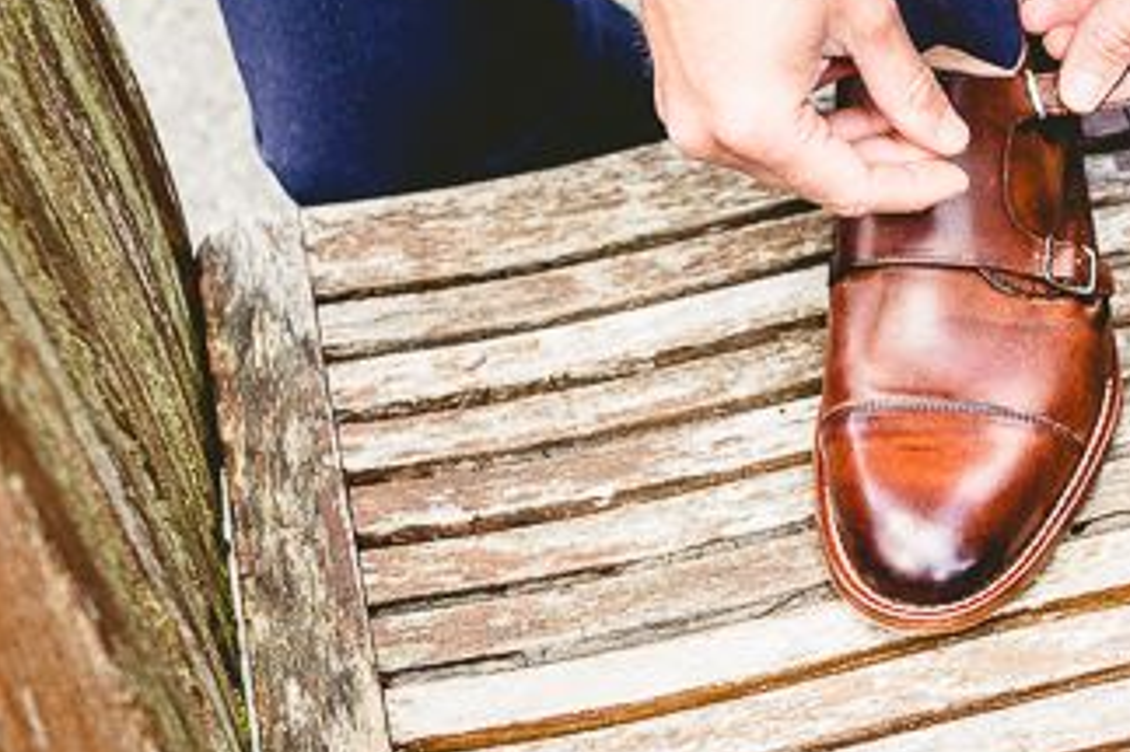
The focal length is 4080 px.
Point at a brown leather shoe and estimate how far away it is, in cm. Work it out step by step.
Pixel: (963, 372)
Edge pixels: (914, 624), (1026, 78)
Size in the image = sqrt((1026 - 914)^2 + (624 - 78)^2) = 557 px
True size: about 20.4 cm
Depth = focal length * true size / size in the image = 4080 * 20.4 / 557 = 149.4 cm
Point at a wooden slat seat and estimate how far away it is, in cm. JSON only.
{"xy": [753, 729], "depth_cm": 141.8}
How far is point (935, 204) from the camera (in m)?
1.526
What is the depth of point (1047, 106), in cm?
157.1
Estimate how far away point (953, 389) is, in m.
1.486
